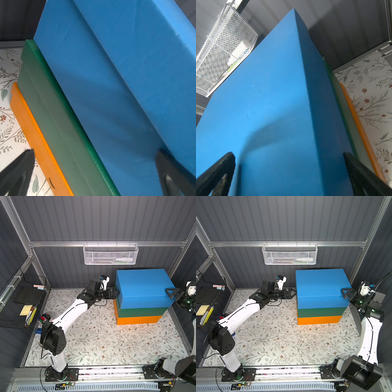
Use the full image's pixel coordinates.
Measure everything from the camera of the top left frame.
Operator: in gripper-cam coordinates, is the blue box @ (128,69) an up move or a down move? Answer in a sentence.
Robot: The answer is up.
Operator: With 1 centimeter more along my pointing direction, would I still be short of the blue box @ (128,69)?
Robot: Yep
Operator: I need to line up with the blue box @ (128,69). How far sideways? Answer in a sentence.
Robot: It's 2.5 centimeters to the right.
